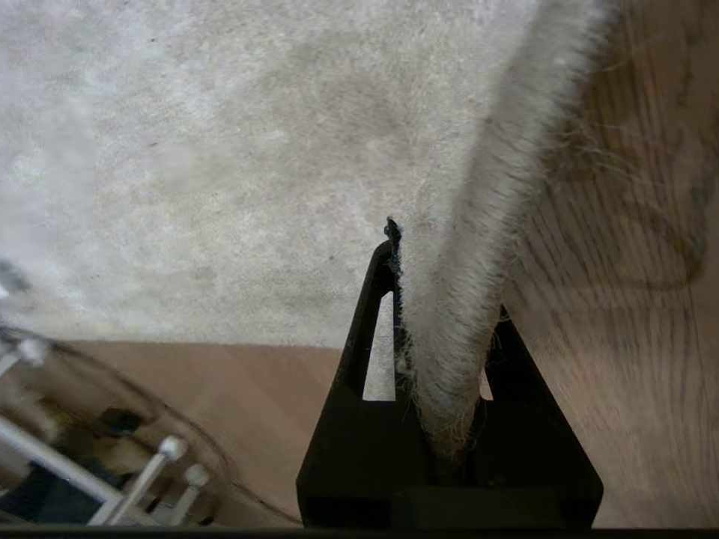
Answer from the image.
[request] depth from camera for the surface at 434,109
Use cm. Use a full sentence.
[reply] From the lens, the surface at 434,109 is about 26.9 cm away.
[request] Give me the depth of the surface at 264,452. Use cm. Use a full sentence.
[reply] The surface at 264,452 sits 85.7 cm from the camera.
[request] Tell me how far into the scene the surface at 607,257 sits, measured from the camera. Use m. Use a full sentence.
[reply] The surface at 607,257 has a depth from the camera of 0.287 m.
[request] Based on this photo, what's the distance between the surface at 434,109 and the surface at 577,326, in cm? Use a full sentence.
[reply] Measured in 3D, the distance from the surface at 434,109 to the surface at 577,326 is 18.3 cm.
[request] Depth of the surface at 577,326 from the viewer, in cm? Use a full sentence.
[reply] The distance from the camera to the surface at 577,326 is 33.6 cm.
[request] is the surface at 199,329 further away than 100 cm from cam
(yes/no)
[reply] no
